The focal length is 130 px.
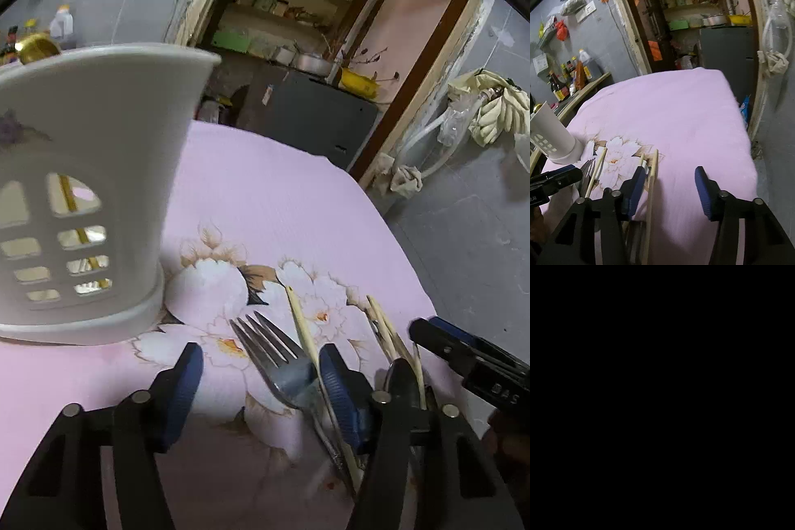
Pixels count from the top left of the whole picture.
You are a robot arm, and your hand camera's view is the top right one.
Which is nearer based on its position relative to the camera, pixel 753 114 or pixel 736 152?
pixel 736 152

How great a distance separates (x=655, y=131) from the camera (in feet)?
0.65

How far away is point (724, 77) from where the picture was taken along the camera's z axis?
0.28m

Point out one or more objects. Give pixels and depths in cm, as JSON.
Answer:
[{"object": "chopstick", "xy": [652, 183], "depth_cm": 13.8}]

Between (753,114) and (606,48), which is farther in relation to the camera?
(753,114)

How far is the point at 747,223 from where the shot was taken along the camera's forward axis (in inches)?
1.97

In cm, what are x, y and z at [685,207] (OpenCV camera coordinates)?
(2.3, 7.6, 10.8)

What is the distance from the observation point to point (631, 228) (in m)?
0.10

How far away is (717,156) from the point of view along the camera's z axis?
0.462 feet

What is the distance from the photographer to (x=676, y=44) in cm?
138.2

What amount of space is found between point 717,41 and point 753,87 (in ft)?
1.41

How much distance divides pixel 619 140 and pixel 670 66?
1366mm

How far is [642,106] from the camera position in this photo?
0.26 m

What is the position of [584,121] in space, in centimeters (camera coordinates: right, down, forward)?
(-21.1, -3.2, 29.5)

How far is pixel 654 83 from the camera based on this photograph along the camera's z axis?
1.050 feet

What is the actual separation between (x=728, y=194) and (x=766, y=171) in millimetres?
978

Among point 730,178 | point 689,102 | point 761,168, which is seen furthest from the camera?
point 761,168

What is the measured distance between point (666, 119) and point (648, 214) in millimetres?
149
